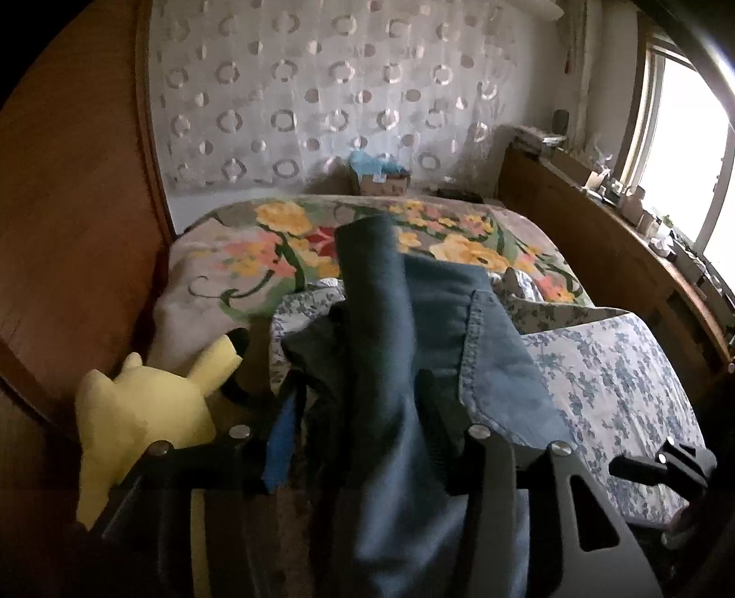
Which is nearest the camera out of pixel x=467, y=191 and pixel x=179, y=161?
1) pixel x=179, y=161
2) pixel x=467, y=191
1
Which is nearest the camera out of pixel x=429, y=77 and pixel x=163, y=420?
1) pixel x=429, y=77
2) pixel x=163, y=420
2
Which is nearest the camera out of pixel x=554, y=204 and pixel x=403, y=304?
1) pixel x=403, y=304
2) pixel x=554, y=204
1
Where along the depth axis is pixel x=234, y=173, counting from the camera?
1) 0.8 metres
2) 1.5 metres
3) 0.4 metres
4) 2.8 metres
2
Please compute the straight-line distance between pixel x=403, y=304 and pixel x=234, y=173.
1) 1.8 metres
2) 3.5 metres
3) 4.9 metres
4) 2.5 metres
1
